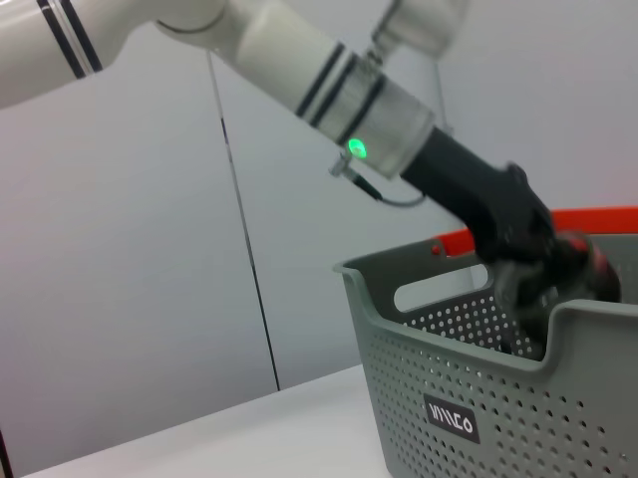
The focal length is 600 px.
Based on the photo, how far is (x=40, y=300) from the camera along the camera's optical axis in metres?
0.82

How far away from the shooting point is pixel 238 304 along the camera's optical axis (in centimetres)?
88.4

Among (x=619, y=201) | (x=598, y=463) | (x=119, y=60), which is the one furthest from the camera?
(x=119, y=60)

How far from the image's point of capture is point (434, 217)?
93.7cm

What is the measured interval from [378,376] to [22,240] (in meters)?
0.56

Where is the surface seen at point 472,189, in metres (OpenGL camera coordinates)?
(0.109, 0.038, -0.450)

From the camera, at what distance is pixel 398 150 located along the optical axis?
0.44 m

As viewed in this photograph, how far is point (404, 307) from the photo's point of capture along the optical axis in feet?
3.07

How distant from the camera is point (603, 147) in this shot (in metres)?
0.62

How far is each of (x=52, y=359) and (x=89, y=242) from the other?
16.8cm

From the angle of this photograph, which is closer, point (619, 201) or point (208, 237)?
point (619, 201)

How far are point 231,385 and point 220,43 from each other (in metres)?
0.57

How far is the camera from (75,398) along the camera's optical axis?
0.84 m

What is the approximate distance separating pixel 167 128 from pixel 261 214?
0.574 ft

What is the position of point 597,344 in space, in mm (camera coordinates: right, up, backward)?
(119, -45, -267)

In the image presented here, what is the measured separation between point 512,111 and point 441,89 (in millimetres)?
174

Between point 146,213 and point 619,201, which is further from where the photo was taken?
point 146,213

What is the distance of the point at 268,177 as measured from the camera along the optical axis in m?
0.87

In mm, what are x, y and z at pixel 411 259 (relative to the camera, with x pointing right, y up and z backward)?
(82, -18, -573)

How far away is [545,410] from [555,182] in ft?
1.50

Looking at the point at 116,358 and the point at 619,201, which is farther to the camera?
the point at 116,358

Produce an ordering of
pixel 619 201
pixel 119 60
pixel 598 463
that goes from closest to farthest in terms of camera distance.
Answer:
1. pixel 598 463
2. pixel 619 201
3. pixel 119 60

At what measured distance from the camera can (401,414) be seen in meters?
0.45
